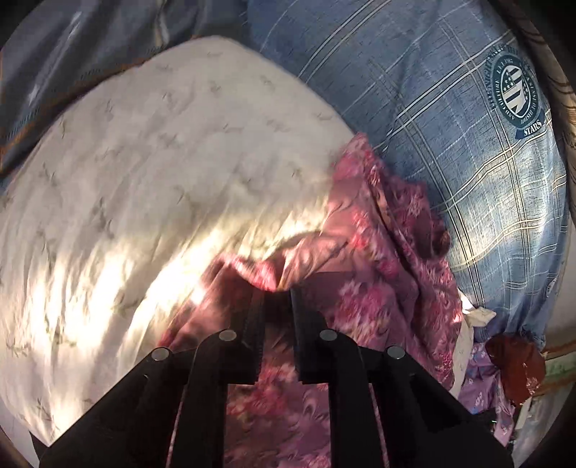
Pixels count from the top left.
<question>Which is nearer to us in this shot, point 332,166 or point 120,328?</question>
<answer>point 120,328</answer>
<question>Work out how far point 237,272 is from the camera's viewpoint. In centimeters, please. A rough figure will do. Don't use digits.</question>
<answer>thirteen centimetres</answer>
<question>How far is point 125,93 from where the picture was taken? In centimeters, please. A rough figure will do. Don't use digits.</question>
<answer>twelve centimetres</answer>
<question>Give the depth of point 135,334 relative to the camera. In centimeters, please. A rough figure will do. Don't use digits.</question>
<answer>nine centimetres</answer>
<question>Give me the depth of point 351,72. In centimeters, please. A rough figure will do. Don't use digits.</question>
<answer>nineteen centimetres</answer>
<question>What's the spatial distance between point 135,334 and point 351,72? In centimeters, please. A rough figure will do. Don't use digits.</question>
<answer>thirty-one centimetres</answer>
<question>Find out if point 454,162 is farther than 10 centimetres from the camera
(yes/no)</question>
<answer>yes</answer>
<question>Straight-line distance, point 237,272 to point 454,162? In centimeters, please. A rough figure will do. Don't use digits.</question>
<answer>thirty-one centimetres</answer>
